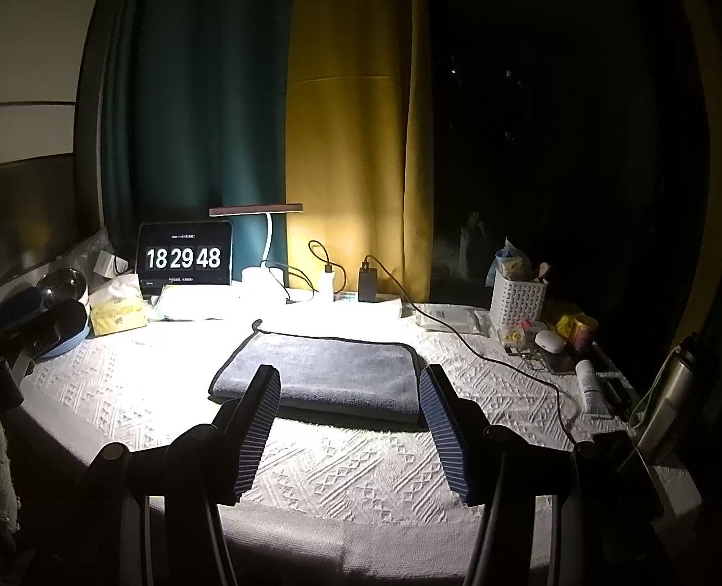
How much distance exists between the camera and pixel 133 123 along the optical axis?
1.935 feet

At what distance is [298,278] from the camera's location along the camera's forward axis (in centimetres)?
75.5

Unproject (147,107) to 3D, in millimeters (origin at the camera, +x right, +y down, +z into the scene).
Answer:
(-540, -468, 577)

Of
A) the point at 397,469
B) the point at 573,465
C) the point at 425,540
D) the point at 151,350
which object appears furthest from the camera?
the point at 151,350

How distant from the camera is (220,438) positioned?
0.072 m

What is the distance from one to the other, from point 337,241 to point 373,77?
0.361 metres

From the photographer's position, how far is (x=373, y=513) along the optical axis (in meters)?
0.267

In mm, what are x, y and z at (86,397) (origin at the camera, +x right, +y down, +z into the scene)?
(-411, 162, 330)

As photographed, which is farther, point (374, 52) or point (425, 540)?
point (374, 52)

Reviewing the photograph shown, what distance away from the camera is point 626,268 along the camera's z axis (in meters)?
0.662

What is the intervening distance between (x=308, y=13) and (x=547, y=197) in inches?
26.56

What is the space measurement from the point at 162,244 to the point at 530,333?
2.748ft

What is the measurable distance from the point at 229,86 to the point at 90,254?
0.485 meters

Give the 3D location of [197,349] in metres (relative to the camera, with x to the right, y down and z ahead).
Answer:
(-0.284, 0.101, 0.502)

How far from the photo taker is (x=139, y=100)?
561 millimetres

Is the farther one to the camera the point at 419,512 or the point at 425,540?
the point at 419,512

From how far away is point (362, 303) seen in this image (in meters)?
0.687

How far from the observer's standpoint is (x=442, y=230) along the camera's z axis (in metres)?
0.687

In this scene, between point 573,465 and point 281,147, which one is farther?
point 281,147

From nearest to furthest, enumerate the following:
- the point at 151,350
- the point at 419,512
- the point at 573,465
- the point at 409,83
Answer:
1. the point at 573,465
2. the point at 419,512
3. the point at 151,350
4. the point at 409,83

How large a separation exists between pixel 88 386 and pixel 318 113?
656mm

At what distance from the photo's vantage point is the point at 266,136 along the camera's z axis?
626 mm

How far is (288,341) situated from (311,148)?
0.392 m
